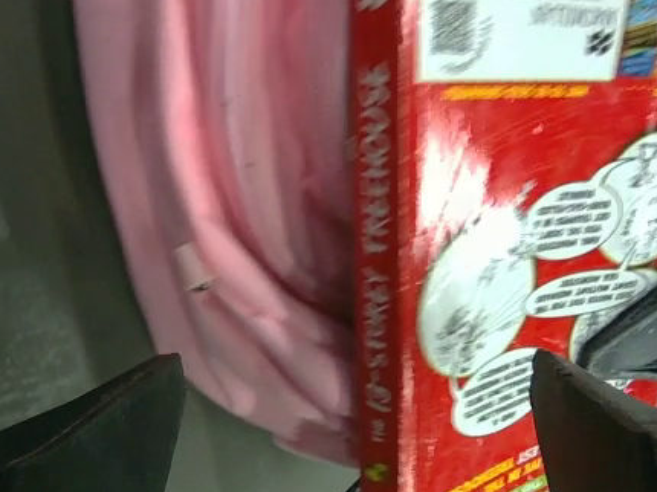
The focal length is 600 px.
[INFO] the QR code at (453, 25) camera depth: 0.134 m
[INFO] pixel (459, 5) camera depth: 0.133 m
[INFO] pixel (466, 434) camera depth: 0.177 m
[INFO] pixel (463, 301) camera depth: 0.161 m
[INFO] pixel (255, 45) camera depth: 0.144 m
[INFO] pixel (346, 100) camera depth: 0.145 m
